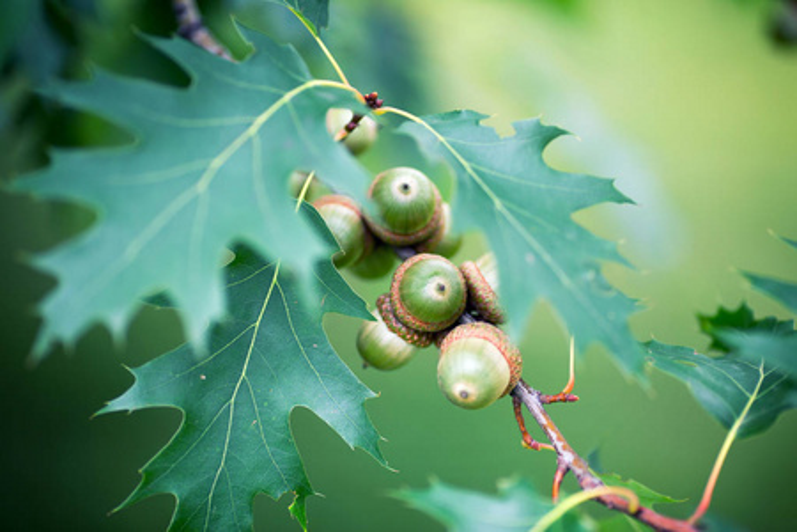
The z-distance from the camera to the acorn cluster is 9.5in.
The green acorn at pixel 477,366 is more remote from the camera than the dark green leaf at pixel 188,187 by 1.5in.
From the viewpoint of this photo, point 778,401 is 8.9in away.
